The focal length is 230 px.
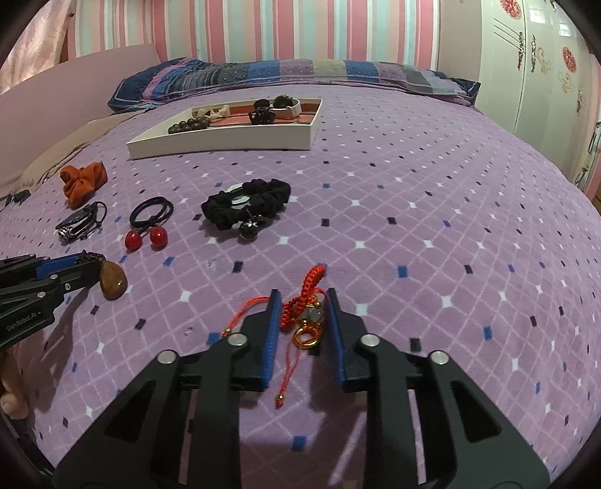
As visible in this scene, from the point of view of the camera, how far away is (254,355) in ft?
0.23

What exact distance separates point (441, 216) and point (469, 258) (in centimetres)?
5.3

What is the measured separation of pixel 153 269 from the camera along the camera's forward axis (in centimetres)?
14.4

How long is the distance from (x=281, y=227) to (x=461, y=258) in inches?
5.52

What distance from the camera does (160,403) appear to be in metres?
0.04

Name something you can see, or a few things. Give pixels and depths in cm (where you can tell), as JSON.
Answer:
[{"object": "red knotted cord bracelet", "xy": [304, 301]}, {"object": "white tray", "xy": [225, 141], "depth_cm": 29.3}]

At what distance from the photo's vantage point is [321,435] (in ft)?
0.25

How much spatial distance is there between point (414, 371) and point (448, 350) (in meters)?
0.06

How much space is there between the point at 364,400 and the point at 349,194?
16.6cm

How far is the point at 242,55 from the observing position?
52.39 inches

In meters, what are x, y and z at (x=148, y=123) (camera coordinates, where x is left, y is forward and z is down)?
(0.505, 0.582, -0.386)

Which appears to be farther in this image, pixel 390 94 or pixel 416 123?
pixel 390 94

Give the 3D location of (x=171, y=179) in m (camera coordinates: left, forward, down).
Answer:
(0.155, 0.244, -0.072)

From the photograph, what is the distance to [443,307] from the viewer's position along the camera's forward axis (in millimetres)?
116

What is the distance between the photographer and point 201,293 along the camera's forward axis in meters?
0.13

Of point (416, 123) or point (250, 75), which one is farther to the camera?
point (250, 75)

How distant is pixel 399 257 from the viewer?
0.15 meters

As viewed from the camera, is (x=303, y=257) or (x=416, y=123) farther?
(x=416, y=123)
